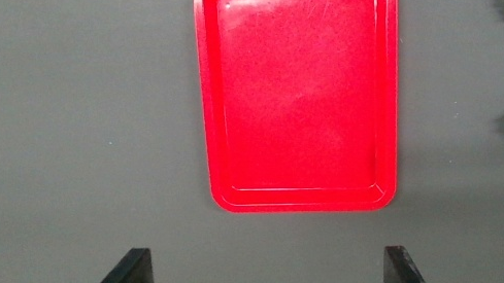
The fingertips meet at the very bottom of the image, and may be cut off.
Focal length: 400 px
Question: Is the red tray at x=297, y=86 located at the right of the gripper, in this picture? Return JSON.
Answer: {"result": true}

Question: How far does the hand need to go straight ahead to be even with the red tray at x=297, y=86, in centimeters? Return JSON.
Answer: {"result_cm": 40.9}

